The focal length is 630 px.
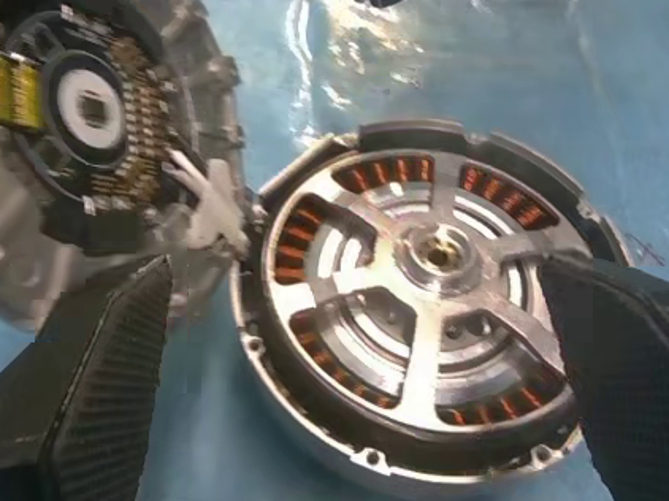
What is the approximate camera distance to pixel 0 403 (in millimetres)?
64

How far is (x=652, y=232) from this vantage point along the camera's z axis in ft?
0.66

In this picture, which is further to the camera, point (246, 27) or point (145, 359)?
point (246, 27)

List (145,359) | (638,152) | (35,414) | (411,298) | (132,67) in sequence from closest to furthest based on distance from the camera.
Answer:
(35,414) < (145,359) < (132,67) < (411,298) < (638,152)

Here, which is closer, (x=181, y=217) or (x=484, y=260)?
(x=181, y=217)

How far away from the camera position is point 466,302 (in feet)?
0.49

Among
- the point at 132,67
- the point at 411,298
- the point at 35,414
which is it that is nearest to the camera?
the point at 35,414

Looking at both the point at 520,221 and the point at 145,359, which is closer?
the point at 145,359

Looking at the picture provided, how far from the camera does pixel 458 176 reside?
166mm

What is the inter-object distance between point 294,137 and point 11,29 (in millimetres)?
123

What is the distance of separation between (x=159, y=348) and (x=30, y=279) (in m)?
0.02

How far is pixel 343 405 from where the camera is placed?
0.13 metres

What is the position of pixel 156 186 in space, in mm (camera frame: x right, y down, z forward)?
(-38, -14, 129)

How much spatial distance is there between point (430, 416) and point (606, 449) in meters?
0.05

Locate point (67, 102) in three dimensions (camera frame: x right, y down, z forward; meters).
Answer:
(-0.049, -0.027, 0.110)

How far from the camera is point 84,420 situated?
0.07m

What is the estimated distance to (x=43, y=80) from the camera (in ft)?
0.34

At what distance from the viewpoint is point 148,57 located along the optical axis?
13.0 centimetres

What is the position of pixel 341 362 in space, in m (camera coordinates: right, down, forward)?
(0.001, 0.025, 0.141)

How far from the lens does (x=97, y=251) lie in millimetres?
107

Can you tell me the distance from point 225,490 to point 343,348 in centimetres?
4.9

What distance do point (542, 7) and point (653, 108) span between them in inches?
2.50

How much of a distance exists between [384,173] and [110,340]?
0.347 ft
